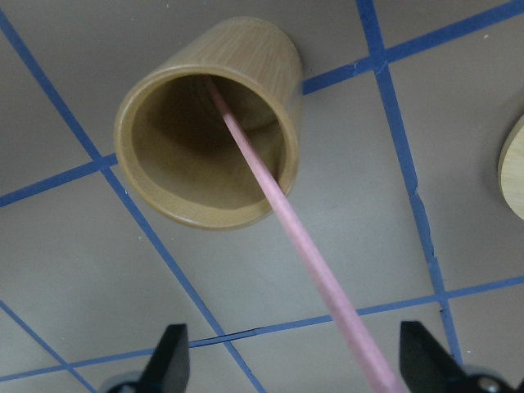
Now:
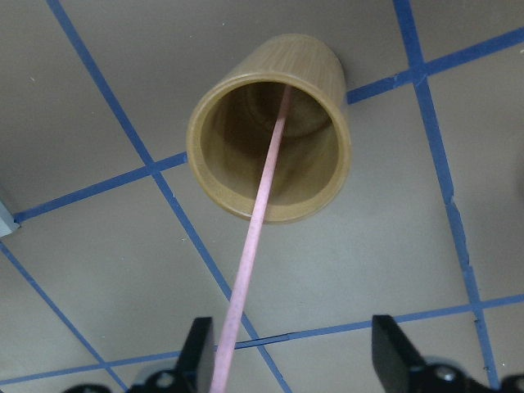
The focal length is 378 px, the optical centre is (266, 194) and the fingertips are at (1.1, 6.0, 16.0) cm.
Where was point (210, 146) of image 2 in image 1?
[145, 145]
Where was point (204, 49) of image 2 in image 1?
[148, 35]
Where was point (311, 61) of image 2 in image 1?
[256, 50]
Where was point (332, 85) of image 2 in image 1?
[279, 76]
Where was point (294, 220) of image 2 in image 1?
[241, 225]
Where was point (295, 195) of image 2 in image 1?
[242, 197]
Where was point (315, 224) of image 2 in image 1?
[278, 219]
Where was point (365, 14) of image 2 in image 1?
out of view
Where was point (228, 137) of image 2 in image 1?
[172, 134]
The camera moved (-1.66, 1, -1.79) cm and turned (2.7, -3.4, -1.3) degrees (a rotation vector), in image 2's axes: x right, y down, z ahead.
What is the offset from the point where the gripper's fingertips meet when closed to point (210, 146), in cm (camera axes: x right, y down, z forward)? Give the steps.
Match in image 1: (145, 145)
Lens distortion: small
Corrected for the turn = (145, 145) rotated by (-2.7, 3.4, 1.3) degrees = (171, 161)
Shift in x = 171 − 210 = -39 px
Pixels from centre = 171 − 266 = -95 px
Depth = (focal length × move right − pixels from centre × move ahead) ÷ shift = (378 × (-1.66) − (-95) × (-1.79)) ÷ (-39) = (-627.48 − 170.05) ÷ (-39) = -797.53 ÷ (-39) = 20.4 cm
Right of the camera = (x − centre x) × depth ÷ focal length = (210 − 266) × 20.4 ÷ 378 = -3.0 cm
Down from the camera = (y − centre y) × depth ÷ focal length = (146 − 194) × 20.4 ÷ 378 = -2.6 cm
From the fingertips = (right, down, depth) − fingertips = (-3.0, -2.6, 20.4) − (1.1, 6.0, 16.0) = (-4.1, -8.6, 4.4) cm
If I closed now, would that point be between the fingertips? no
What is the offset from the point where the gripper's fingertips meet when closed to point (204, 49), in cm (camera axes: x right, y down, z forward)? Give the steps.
Match in image 1: (148, 35)
Lens distortion: small
Corrected for the turn = (148, 35) rotated by (-2.7, 3.4, 1.3) degrees = (177, 56)
Shift in x = 177 − 204 = -27 px
Pixels from centre = 177 − 266 = -89 px
Depth = (focal length × move right − pixels from centre × move ahead) ÷ shift = (378 × (-1.66) − (-89) × (-1.79)) ÷ (-27) = (-627.48 − 159.31) ÷ (-27) = -786.79 ÷ (-27) = 29.1 cm
Right of the camera = (x − centre x) × depth ÷ focal length = (204 − 266) × 29.1 ÷ 378 = -4.8 cm
Down from the camera = (y − centre y) × depth ÷ focal length = (49 − 194) × 29.1 ÷ 378 = -11.2 cm
From the fingertips = (right, down, depth) − fingertips = (-4.8, -11.2, 29.1) − (1.1, 6.0, 16.0) = (-5.9, -17.2, 13.1) cm
If I closed now, would that point be between the fingertips? no
